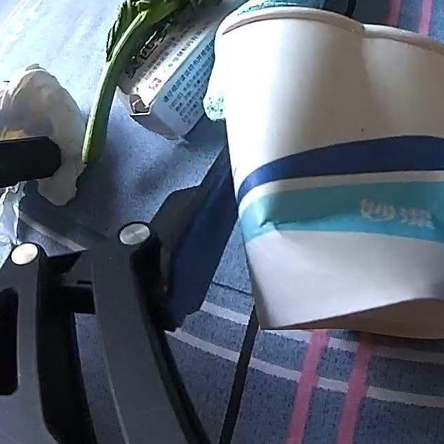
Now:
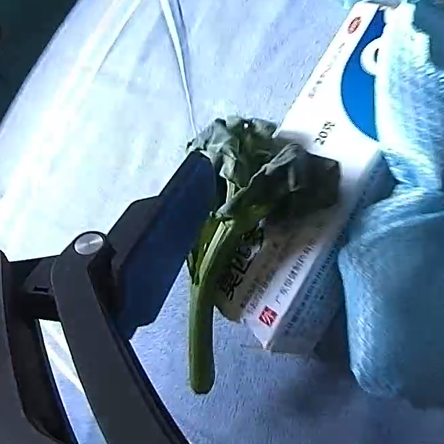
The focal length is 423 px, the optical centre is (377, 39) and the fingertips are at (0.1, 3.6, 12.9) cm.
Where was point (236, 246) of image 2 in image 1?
[145, 37]
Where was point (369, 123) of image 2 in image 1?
out of view
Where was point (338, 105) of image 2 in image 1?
out of view
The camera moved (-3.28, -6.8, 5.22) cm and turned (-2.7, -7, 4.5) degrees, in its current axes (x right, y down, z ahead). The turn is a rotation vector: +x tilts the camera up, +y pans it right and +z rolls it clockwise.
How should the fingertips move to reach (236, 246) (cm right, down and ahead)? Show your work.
Same point in image 1: (145, 37)
Lens distortion: too large to triangulate
Depth by eye ≈ 11.8 cm
Right of the camera ≈ -4.5 cm
Down from the camera ≈ 6.6 cm
From the fingertips = (right, down, depth) - fingertips = (-4.5, 6.6, 11.8) - (0.1, 3.6, 12.9) = (-4.6, 3.0, -1.1) cm
Is that point where the fingertips would close? no
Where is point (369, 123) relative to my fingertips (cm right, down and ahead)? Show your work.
Same point in image 1: out of view, so can't triangulate
Depth by eye ≈ 14.1 cm
Right of the camera = (x - centre x) * depth / focal length = (369 - 377) * 14.1 / 423 = -0.3 cm
Down from the camera = (y - centre y) * depth / focal length = (123 - 39) * 14.1 / 423 = 2.8 cm
From the fingertips = (right, down, depth) - fingertips = (-0.3, 2.8, 14.1) - (0.1, 3.6, 12.9) = (-0.4, -0.8, 1.2) cm
Is that point where the fingertips would close? maybe
